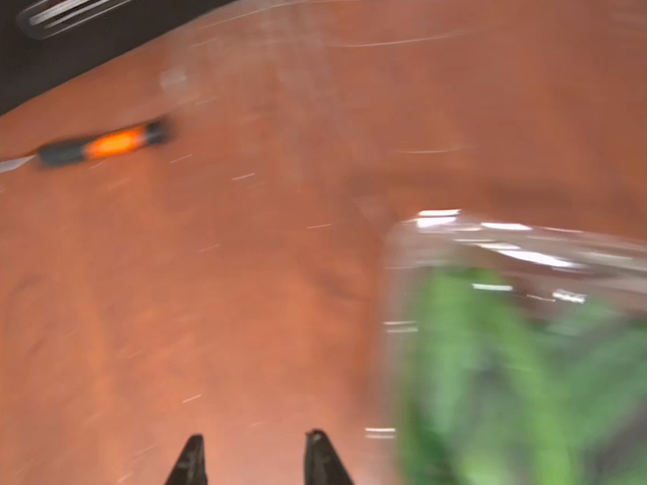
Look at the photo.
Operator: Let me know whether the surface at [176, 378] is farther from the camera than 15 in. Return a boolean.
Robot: false
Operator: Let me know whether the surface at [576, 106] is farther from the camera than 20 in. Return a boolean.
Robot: false
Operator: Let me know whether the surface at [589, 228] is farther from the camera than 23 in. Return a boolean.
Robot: false
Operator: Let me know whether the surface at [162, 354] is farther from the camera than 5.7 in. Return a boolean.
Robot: true
